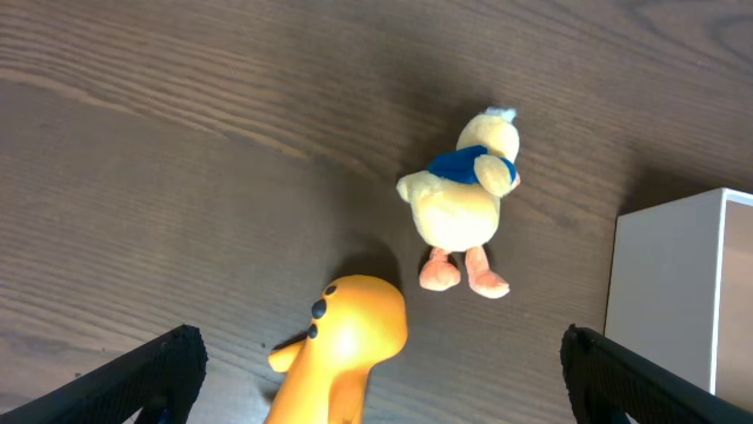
Operator: If we want the gripper farther from the fuzzy cloth duck seen at (453, 193), do we nudge it right or left?
Robot: Left
Operator: Taking the orange toy seen at (357, 337) as the starting point, is the fuzzy cloth duck seen at (453, 193) up or down in the frame?
Robot: Up
Operator: Is the orange toy seen at (357, 337) located left or right of the gripper in the camera view?
Robot: Left
